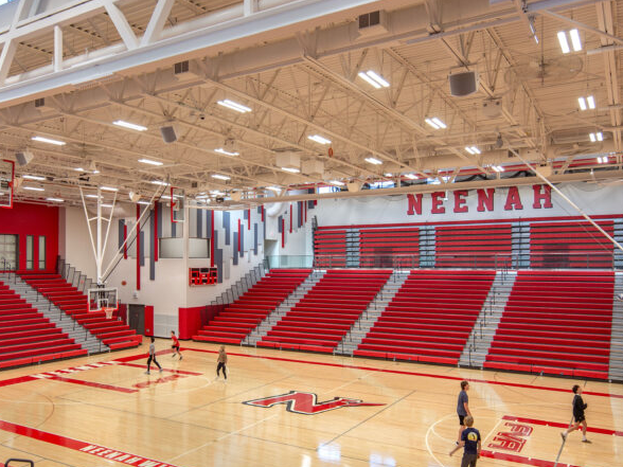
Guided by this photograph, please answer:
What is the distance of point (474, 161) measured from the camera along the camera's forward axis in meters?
17.9

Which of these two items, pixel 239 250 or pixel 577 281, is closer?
pixel 577 281

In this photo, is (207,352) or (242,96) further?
(207,352)

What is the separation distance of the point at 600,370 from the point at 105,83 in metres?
17.9

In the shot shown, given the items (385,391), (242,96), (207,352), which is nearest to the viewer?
(242,96)

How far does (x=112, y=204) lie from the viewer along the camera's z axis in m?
25.3

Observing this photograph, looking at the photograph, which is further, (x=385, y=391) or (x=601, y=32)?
(x=385, y=391)

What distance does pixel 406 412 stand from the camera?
14.7 metres

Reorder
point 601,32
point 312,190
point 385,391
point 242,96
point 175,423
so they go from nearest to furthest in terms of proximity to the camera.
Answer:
point 601,32, point 242,96, point 175,423, point 385,391, point 312,190

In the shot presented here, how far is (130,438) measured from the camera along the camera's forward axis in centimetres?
1169

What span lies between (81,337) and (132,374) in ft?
21.6

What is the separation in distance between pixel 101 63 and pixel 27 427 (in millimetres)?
8941

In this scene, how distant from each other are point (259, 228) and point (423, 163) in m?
16.0

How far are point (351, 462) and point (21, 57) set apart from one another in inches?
411

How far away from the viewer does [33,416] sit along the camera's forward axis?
13.4 meters

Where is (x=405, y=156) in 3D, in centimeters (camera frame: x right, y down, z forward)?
(313, -262, 1952)

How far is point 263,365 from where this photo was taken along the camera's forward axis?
21.4 meters

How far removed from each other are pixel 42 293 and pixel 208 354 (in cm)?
960

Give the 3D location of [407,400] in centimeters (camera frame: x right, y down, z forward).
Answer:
(262, 463, 1598)

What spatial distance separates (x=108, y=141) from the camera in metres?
17.4

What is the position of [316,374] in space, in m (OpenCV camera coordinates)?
(0.13, 4.91, 19.83)

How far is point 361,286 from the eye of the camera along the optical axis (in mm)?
29829

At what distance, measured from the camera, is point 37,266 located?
98.2 ft
